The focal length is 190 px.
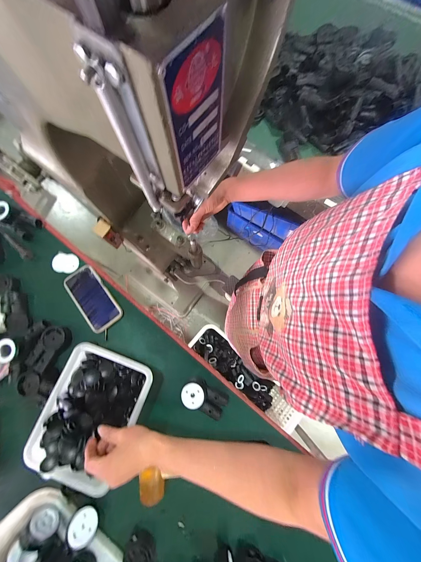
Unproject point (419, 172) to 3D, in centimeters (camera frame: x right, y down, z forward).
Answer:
(18.1, -9.4, 16.6)

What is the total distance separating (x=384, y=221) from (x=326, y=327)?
0.353ft

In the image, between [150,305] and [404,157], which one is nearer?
[404,157]

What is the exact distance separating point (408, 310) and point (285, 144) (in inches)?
30.62

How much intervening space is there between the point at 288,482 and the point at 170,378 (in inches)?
11.40

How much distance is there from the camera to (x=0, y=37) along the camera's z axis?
0.551ft

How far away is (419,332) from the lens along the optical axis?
0.403ft

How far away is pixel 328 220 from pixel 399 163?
75 mm

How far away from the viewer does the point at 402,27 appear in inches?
32.97

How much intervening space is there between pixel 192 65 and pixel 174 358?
0.49 meters

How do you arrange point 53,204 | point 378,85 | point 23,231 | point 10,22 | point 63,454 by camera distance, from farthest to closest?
point 53,204 → point 378,85 → point 23,231 → point 63,454 → point 10,22

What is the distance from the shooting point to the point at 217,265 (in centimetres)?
142.0

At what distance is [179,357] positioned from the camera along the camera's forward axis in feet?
1.56

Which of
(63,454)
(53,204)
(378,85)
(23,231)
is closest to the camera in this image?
(63,454)

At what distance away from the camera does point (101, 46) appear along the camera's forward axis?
11.1 centimetres

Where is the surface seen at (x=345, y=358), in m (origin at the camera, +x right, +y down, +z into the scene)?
(0.120, 0.069, 0.171)

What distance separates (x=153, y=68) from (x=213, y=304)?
1.33 meters

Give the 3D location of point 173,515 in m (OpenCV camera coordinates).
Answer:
(-0.079, 0.502, 0.410)

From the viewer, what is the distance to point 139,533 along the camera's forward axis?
40.2 cm

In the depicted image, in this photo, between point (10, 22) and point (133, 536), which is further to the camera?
point (133, 536)

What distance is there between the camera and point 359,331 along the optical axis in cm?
15.7

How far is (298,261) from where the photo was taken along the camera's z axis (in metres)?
0.26

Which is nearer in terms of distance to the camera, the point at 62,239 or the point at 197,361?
the point at 197,361
